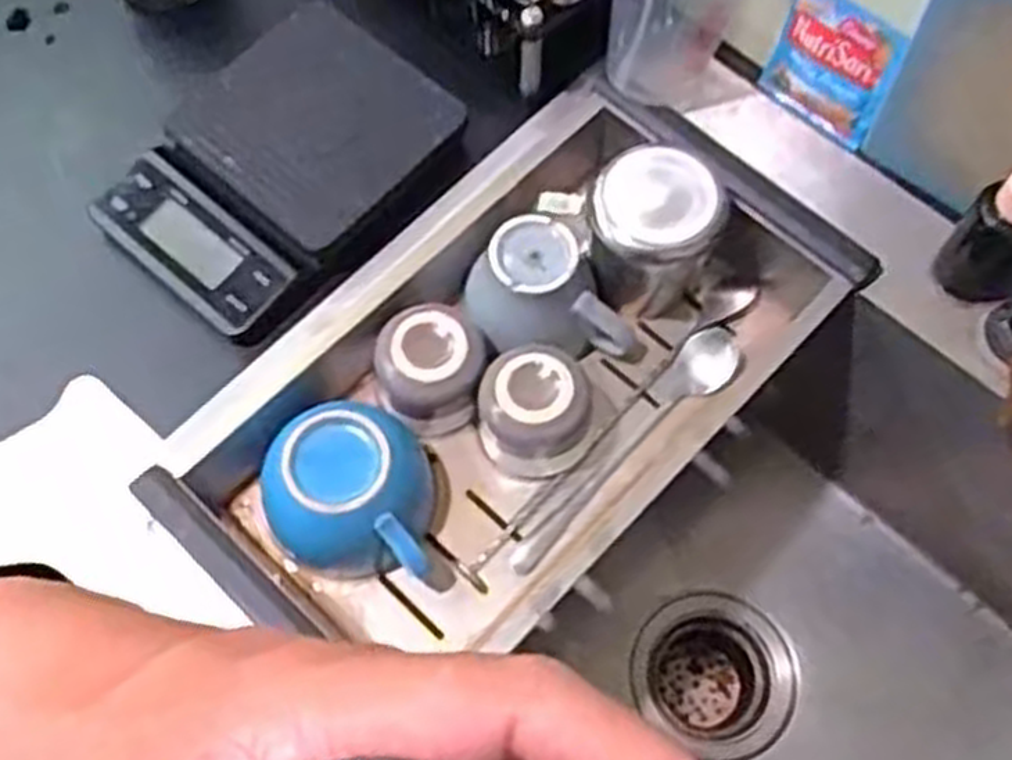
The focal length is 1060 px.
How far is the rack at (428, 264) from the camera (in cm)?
59.3
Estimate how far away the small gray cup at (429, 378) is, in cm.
59.7
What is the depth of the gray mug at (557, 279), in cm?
60.5
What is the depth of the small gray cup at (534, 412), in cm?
58.8
